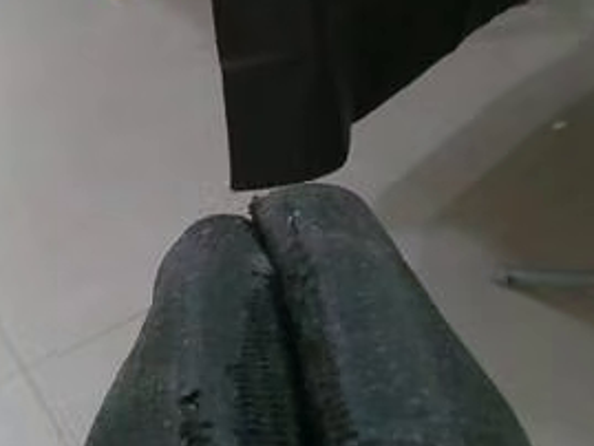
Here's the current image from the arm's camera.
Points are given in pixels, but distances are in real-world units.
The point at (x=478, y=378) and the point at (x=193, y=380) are 22mm apart.
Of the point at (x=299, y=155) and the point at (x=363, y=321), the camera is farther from the point at (x=299, y=155).
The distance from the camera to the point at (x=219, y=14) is 877mm.
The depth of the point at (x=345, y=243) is 82mm.
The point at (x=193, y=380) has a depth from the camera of 68mm.
